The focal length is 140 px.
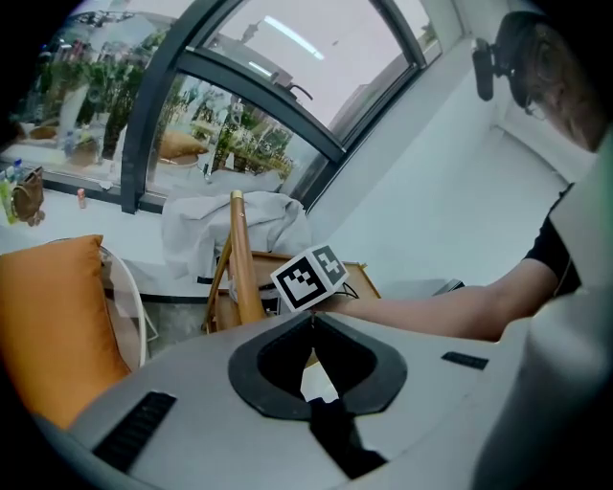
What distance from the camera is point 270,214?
0.68 meters

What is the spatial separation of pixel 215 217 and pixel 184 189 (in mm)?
359

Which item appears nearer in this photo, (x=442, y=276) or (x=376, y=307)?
(x=376, y=307)

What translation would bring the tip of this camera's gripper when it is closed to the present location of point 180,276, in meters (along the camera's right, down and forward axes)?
(-0.514, 0.077, 0.344)

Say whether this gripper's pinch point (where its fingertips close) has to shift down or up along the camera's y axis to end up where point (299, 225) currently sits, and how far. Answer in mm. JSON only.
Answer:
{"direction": "up", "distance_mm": 136}

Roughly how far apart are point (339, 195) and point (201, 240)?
2.209 ft

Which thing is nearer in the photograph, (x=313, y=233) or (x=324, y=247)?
(x=324, y=247)

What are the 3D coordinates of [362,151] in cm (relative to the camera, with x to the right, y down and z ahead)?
(28.3, -48.5, 66.6)

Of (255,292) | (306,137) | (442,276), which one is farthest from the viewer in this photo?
(442,276)

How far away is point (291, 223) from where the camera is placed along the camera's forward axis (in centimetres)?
66.2

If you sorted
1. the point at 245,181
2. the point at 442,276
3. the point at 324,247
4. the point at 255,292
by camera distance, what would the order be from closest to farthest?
the point at 255,292 < the point at 324,247 < the point at 245,181 < the point at 442,276

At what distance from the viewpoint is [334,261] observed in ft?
0.68

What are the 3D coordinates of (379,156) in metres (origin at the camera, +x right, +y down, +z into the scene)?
(0.341, -0.419, 0.597)

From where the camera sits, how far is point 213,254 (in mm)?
513

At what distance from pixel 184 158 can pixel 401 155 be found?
58.64 inches

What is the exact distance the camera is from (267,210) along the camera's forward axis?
0.69m

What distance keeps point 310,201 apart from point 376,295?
64.0 centimetres

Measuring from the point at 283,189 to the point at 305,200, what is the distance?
9.84 inches

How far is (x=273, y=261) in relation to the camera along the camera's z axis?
15.93 inches

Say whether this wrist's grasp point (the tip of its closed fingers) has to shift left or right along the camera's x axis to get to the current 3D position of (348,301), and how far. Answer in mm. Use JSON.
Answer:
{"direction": "right", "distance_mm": 47}

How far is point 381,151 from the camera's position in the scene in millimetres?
590

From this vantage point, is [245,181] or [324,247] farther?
[245,181]

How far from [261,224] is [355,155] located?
0.61 metres

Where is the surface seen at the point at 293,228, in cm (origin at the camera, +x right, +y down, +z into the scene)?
(-6.9, -6.7, 64.5)

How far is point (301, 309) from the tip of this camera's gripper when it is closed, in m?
0.08

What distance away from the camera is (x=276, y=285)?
7.44 inches

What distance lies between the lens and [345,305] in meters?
0.19
